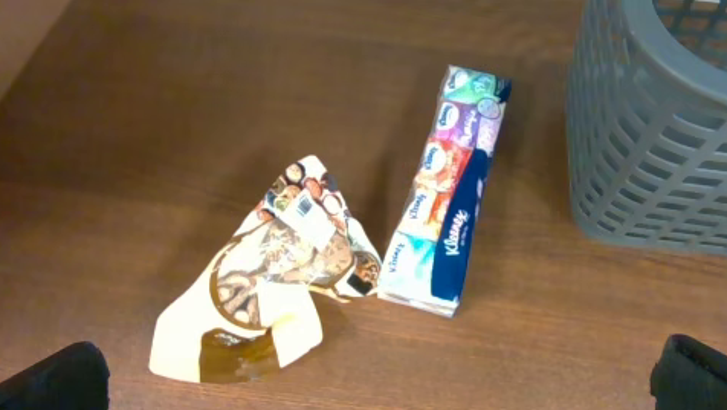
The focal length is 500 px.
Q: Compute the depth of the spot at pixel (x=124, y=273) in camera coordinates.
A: About 51.6 cm.
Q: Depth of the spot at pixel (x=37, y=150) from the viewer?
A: About 59.5 cm.
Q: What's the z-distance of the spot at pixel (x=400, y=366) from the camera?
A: About 45.2 cm.
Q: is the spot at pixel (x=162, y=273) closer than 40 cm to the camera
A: Nope.
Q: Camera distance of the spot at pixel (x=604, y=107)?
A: About 37.0 cm.
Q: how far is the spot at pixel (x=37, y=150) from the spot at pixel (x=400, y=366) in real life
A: About 47.9 cm.
